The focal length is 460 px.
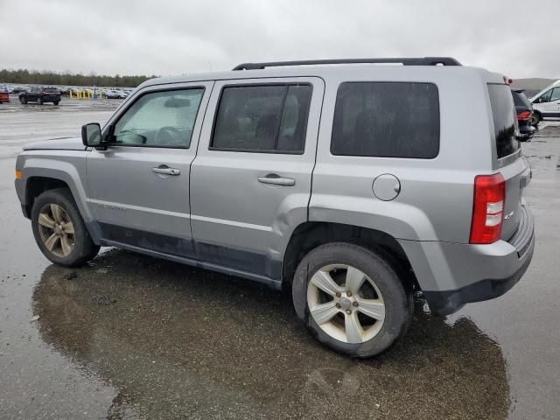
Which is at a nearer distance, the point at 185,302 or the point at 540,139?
the point at 185,302

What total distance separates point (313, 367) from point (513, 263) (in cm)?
139

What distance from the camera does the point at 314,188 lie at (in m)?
3.02

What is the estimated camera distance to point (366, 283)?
3.05m

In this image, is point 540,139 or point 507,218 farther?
point 540,139

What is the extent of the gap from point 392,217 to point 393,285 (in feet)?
1.49

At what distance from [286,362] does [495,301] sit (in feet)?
6.72

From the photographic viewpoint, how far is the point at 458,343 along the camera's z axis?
11.0ft

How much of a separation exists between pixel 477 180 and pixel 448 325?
1.48 metres

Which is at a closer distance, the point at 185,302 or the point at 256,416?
the point at 256,416

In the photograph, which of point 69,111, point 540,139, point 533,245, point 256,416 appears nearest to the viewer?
point 256,416

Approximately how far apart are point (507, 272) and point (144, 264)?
3409mm

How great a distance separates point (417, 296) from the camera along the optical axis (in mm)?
4000

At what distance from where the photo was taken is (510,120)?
3.13 m

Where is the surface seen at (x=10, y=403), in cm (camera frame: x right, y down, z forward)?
(-153, 110, 263)

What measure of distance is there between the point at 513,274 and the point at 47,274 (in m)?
4.05

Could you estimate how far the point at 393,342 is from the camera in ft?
9.80

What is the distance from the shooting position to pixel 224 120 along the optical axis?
3531mm

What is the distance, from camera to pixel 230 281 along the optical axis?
438 centimetres

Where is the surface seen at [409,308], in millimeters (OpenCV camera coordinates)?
(823, 624, 2945)

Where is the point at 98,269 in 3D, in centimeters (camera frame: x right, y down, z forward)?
(-181, 60, 462)

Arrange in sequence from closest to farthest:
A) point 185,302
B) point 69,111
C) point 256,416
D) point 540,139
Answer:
point 256,416, point 185,302, point 540,139, point 69,111

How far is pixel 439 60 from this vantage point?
2910mm
